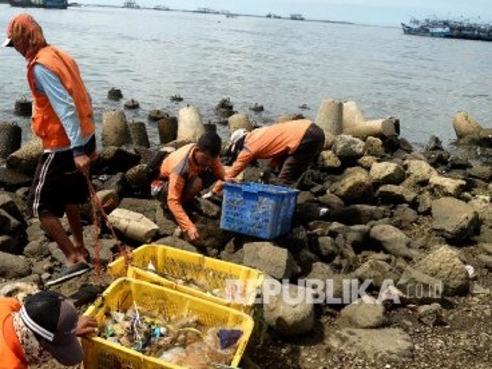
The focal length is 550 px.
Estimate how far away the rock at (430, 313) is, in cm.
499.6
